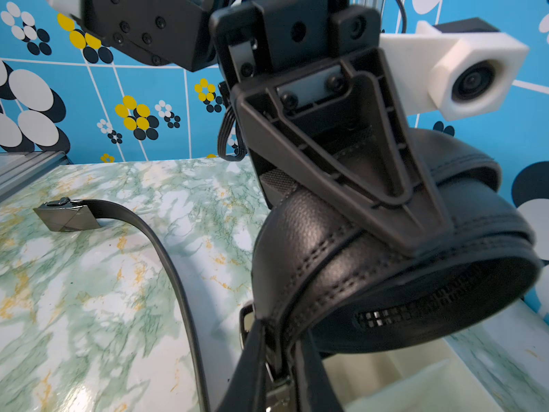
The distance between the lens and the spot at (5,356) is 201 millimetres.
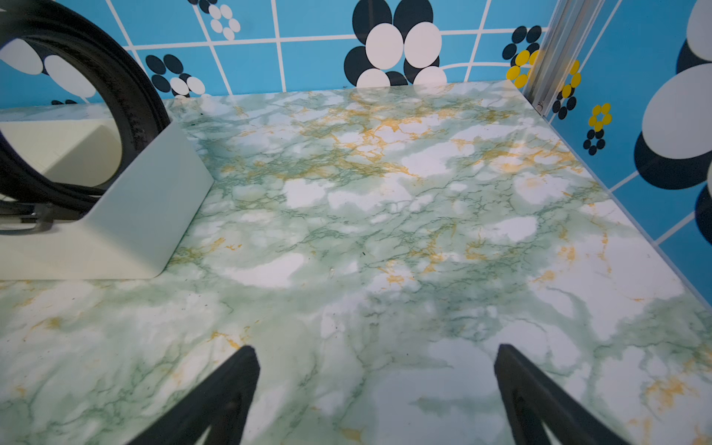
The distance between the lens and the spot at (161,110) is 215 millimetres.
